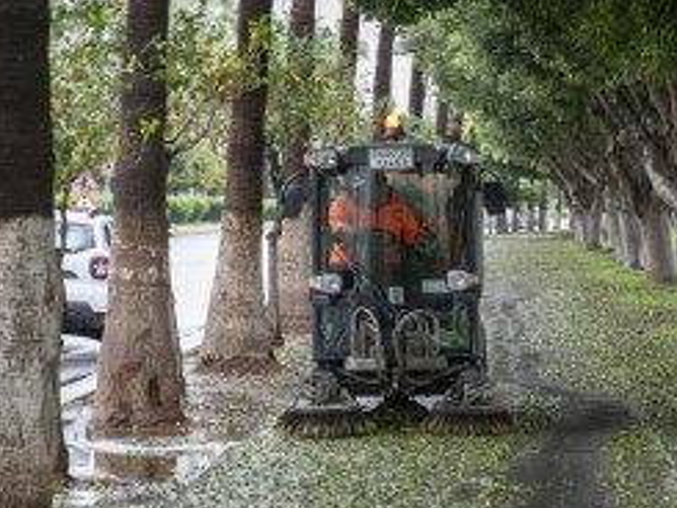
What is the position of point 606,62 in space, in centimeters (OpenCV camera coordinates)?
(301, -216, 2292)

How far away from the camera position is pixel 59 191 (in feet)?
62.4

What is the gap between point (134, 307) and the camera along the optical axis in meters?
19.0

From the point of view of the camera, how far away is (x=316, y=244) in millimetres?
19642

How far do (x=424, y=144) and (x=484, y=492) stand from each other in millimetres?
5558

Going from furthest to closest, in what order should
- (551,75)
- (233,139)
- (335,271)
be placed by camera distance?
(551,75)
(233,139)
(335,271)

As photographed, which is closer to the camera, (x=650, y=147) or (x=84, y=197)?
(x=84, y=197)

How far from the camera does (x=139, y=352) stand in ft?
61.8

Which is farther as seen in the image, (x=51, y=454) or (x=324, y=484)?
(x=324, y=484)

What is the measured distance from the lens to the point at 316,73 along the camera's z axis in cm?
2878

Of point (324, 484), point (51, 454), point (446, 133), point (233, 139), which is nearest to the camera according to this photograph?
point (51, 454)

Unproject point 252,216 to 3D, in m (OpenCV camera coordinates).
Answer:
(-1.00, -0.44, 24.36)

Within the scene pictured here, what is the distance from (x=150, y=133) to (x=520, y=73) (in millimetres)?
14284

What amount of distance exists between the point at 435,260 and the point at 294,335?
38.9ft

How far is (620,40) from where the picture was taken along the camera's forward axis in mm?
18772

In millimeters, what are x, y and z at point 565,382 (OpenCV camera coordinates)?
(2752, 1567, 24899)

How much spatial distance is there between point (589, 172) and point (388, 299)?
159 feet

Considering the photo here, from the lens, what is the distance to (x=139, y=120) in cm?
1932

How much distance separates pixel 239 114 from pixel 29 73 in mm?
12803

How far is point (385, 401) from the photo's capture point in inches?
774

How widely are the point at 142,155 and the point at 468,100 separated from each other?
29.4 meters

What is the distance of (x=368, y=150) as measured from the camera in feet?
63.3
